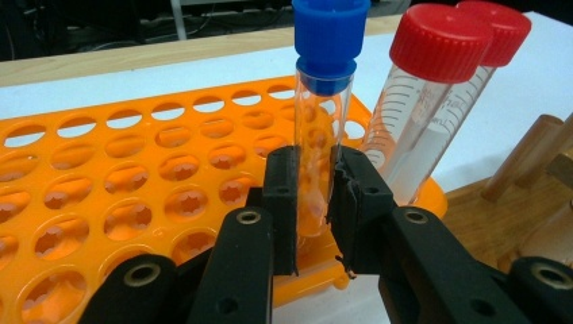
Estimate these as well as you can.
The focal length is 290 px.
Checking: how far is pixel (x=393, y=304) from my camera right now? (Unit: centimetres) about 6.9 centimetres
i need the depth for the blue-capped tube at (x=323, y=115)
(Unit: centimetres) about 6.9 centimetres
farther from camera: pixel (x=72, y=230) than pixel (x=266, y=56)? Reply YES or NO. NO
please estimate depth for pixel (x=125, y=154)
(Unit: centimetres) about 14.3 centimetres
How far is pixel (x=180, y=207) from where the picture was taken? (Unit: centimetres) about 12.3 centimetres
